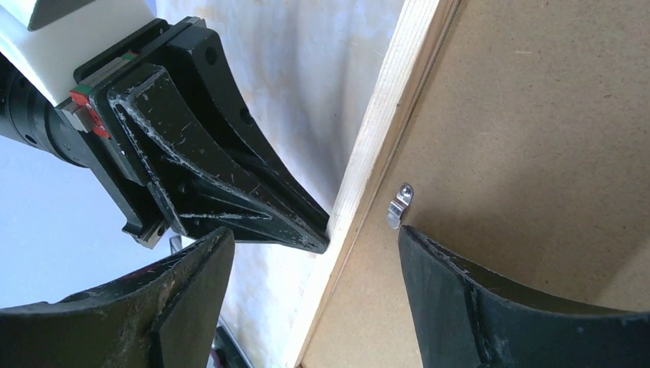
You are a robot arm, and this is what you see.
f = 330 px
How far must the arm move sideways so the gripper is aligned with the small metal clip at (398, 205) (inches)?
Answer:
1.5 inches right
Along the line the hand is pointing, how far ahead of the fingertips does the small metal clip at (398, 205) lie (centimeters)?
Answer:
roughly 1.0 centimeters
